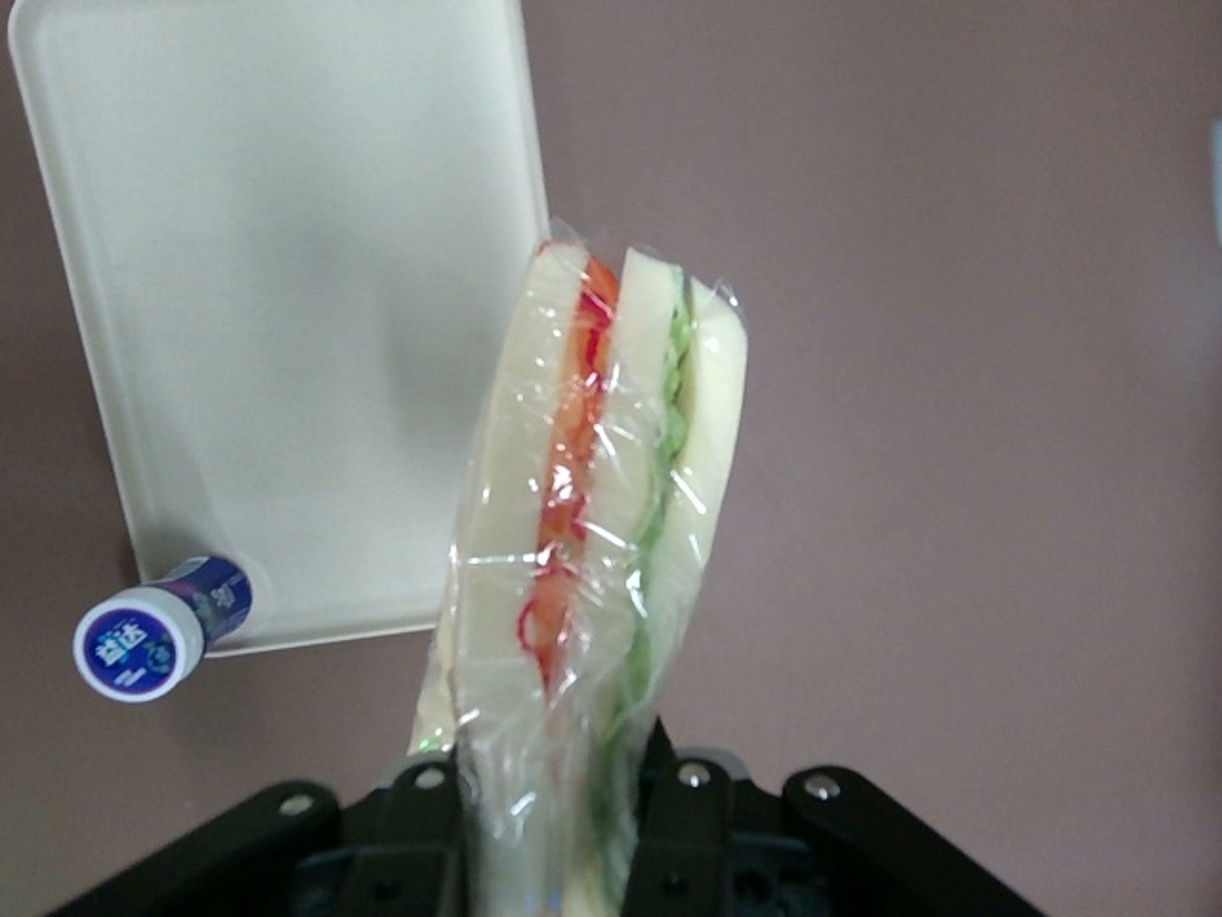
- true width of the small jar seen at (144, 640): 2.0in
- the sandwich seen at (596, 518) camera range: 5.1in
